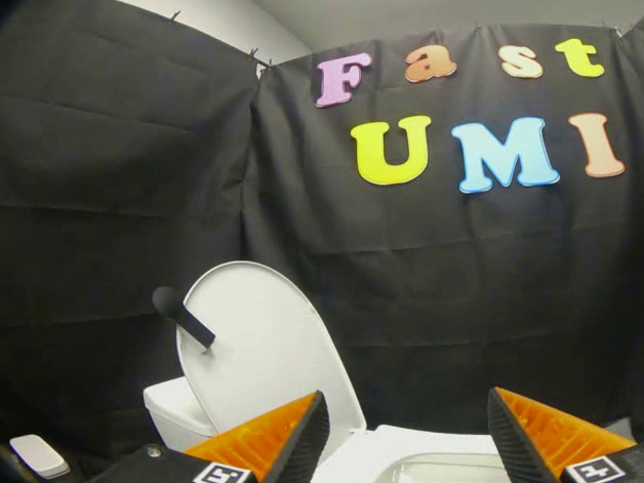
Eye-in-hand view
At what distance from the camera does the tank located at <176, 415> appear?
About 41.5 centimeters.
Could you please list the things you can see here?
There is a white toilet with a black handle on its lid, a black curtain, colourful letters, a small white object and two orange and black gripper fingers.
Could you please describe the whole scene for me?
A white toilet with a raised lid stands in front of black curtains, and a black handle is attached to the lid. Colourful letters on the curtain spell "Fast UMI". Two orange and black gripper fingers reach in from the bottom of the view.
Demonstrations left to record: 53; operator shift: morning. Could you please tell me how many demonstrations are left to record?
53 demonstrations
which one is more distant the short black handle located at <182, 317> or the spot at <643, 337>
The spot at <643, 337>.
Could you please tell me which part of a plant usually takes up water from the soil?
The roots usually take up water from the soil.
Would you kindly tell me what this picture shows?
It shows a gripper's view of a white toilet with its lid raised in front of a black curtain.
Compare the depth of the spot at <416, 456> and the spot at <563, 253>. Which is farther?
The spot at <563, 253>.
